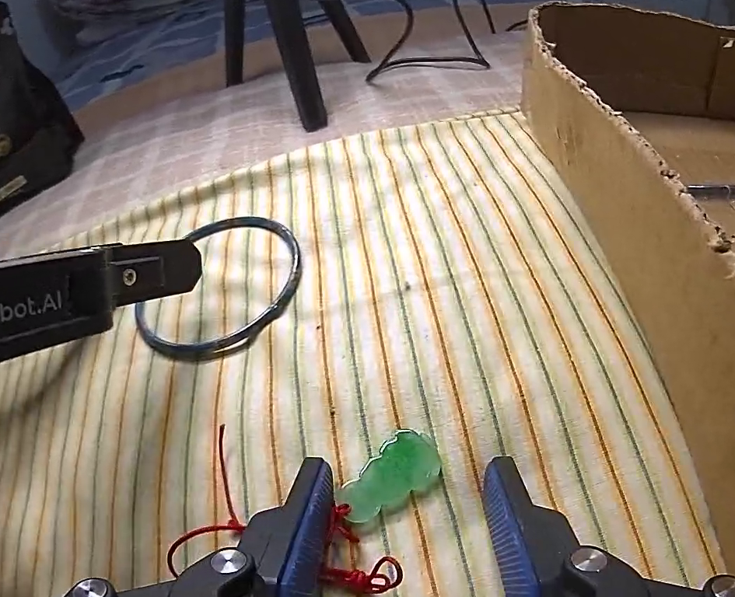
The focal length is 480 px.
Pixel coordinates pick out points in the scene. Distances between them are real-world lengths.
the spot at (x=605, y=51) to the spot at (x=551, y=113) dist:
86 millimetres
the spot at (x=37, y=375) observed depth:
166 millimetres
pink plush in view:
false
